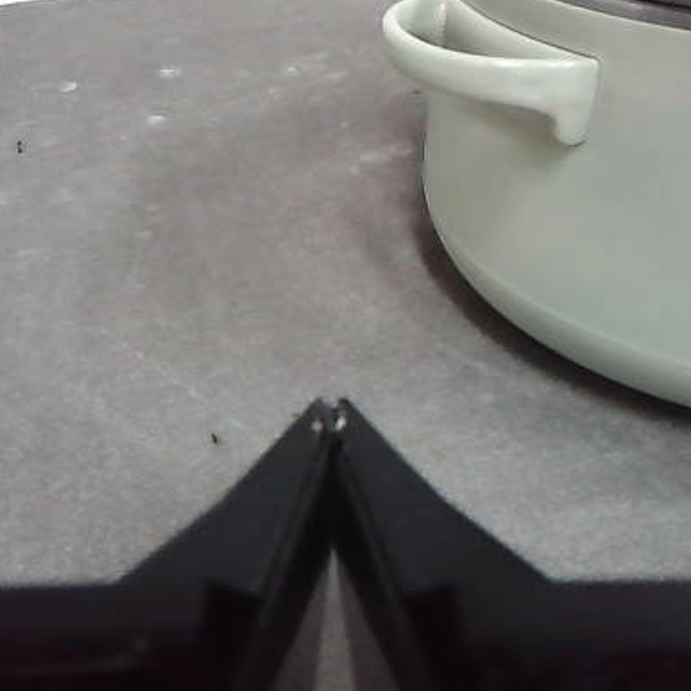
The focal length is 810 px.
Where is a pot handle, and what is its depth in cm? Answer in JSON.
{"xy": [541, 77], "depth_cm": 21.2}
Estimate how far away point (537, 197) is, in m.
0.246
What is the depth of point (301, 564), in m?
0.098
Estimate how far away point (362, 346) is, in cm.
30.9
